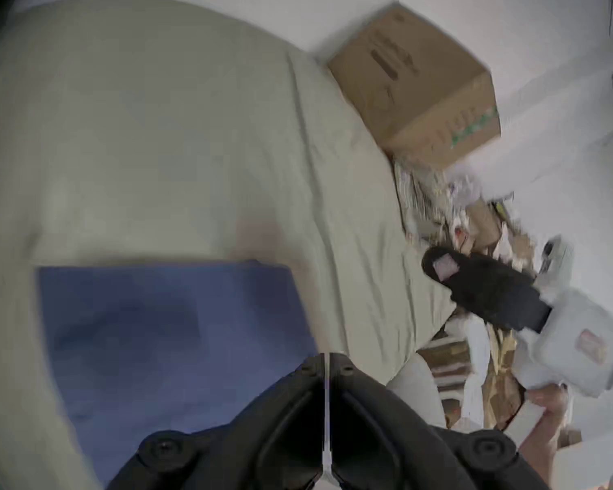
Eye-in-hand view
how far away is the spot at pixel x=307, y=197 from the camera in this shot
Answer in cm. 35.2cm
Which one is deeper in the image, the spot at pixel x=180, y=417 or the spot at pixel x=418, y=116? the spot at pixel x=418, y=116
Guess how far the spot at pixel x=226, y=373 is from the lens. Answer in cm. 16.9cm
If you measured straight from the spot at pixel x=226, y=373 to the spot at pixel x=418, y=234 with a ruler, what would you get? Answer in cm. 58.4cm
